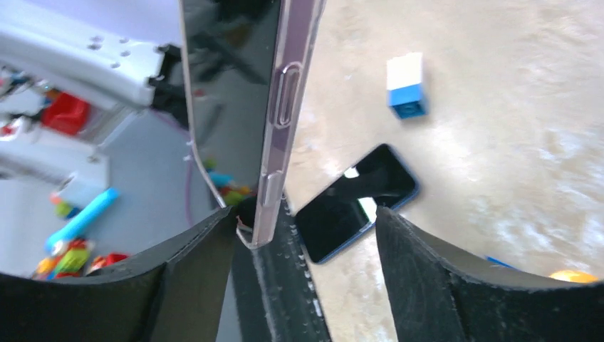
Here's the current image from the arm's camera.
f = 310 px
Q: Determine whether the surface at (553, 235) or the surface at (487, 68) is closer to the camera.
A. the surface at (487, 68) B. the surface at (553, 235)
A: B
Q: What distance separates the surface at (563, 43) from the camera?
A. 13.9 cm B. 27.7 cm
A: B
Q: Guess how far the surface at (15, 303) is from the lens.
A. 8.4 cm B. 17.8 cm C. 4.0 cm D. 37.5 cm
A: C
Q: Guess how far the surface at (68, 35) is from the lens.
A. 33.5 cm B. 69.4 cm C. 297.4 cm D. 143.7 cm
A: A
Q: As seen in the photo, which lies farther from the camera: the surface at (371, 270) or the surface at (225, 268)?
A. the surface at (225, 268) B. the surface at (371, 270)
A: B
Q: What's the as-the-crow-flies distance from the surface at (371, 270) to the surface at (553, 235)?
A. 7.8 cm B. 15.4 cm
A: B
